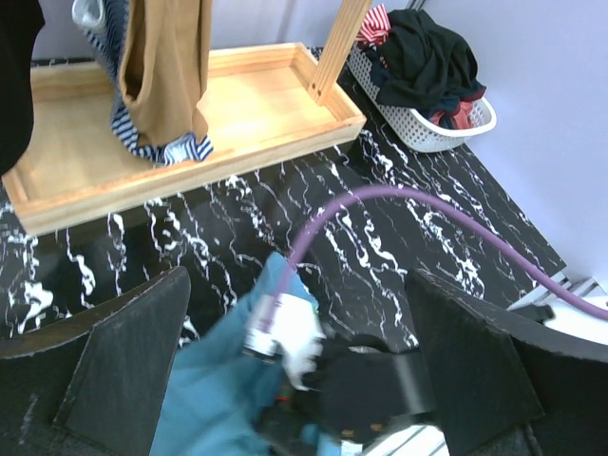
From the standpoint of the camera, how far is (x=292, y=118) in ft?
2.317

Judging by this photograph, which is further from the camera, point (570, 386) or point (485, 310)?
point (485, 310)

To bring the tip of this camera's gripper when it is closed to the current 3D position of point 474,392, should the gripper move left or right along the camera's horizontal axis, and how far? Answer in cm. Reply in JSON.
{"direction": "right", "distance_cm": 4.6}

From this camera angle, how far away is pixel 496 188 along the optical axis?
814mm

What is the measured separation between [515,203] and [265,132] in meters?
0.566

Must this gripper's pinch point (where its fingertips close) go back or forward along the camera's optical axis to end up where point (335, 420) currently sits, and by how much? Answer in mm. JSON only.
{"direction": "forward", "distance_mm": 91}

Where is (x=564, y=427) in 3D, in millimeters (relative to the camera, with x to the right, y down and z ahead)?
(45, 34, 64)

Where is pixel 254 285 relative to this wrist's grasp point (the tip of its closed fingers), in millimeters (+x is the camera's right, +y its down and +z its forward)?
(-69, 56, 365)

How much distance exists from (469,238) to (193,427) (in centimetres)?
56.8

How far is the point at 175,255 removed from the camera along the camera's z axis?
1.640ft

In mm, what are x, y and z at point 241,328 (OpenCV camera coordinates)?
(-79, 119, 457)

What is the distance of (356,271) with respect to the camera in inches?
22.84

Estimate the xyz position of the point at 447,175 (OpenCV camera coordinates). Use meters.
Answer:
(0.302, -0.119, 0.782)

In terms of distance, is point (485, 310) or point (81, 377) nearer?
point (81, 377)

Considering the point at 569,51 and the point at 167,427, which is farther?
the point at 569,51

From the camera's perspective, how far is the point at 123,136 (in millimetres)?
500

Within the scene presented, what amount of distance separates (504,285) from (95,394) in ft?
2.348

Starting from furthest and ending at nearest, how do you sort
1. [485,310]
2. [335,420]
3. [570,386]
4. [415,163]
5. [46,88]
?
[415,163], [46,88], [335,420], [485,310], [570,386]

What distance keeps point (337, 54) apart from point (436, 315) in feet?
2.112

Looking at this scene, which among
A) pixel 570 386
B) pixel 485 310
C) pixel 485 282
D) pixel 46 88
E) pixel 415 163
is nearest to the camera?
pixel 570 386

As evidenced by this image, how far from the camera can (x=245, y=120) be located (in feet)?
2.183

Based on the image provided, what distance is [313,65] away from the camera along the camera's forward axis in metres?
0.744

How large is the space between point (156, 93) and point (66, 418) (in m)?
0.379

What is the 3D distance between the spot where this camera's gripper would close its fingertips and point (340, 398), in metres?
0.131

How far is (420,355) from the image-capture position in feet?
0.819

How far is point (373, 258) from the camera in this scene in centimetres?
60.4

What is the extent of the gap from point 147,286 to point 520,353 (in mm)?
107
